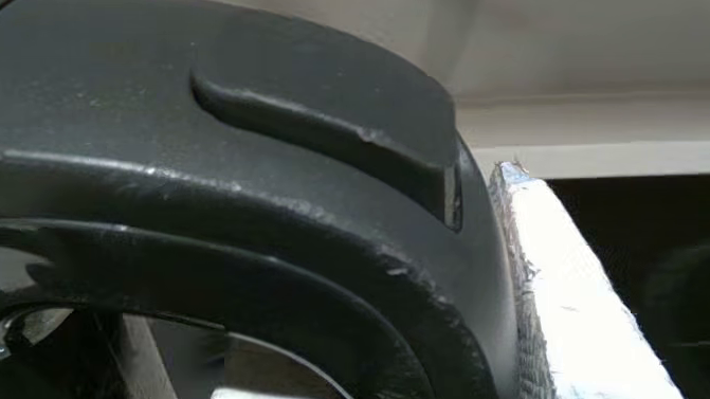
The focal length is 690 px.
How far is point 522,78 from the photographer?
23.62 inches

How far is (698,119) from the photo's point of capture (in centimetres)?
62.8

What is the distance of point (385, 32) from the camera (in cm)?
56.6

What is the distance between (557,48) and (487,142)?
3.92 inches

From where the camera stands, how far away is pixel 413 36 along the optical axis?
1.866 ft

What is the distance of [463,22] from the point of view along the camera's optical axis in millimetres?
563

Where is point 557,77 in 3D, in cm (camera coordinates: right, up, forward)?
(17.6, 10.5, 60.2)

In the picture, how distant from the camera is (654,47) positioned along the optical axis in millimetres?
586

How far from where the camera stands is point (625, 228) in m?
0.561

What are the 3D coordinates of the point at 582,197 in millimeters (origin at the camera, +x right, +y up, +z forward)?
(196, 1, 590)

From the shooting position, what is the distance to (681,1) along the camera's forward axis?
0.559 m

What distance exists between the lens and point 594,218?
57.0 cm

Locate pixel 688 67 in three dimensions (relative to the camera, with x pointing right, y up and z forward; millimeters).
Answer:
(290, 115, 600)
